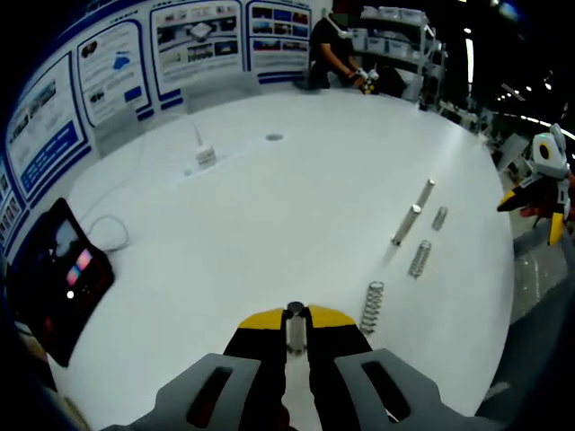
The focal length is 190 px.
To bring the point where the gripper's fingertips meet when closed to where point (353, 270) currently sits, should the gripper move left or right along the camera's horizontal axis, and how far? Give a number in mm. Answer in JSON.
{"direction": "right", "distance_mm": 63}

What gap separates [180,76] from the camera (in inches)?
47.20

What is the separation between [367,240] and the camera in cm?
21.6

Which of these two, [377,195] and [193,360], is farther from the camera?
[377,195]

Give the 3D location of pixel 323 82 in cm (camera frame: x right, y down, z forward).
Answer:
(24.5, -102.1, 112.7)

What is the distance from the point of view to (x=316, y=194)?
0.27 m

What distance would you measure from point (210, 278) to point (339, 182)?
23.1 centimetres

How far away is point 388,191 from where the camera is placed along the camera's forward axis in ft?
0.92

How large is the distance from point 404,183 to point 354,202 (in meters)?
0.13

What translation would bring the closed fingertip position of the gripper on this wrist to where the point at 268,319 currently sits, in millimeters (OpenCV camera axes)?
(-15, -7, -26)

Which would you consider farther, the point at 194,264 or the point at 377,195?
the point at 377,195

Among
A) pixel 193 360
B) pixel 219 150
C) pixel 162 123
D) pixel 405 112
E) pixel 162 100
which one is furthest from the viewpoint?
pixel 162 123

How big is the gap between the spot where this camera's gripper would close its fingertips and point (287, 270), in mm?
76

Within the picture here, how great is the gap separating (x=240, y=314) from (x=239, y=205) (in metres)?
0.15

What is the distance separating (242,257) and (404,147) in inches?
18.86

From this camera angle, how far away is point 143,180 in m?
0.32

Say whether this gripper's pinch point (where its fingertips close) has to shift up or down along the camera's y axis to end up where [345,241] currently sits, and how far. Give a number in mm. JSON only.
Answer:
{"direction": "up", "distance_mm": 33}

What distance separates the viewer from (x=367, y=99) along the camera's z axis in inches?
36.07

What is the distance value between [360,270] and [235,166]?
271 mm

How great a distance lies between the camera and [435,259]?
0.19 metres

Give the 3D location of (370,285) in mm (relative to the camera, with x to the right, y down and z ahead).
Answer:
(81, 67, 173)

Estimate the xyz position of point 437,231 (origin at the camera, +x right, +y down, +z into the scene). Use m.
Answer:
(0.220, 0.016, 0.222)

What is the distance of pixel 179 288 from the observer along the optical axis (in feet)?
0.56

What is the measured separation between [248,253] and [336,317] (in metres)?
0.14

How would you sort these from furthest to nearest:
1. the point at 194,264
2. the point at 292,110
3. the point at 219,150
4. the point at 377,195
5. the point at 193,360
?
the point at 292,110 → the point at 219,150 → the point at 377,195 → the point at 194,264 → the point at 193,360

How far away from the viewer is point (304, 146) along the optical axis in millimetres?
382

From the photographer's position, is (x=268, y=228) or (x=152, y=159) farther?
(x=152, y=159)
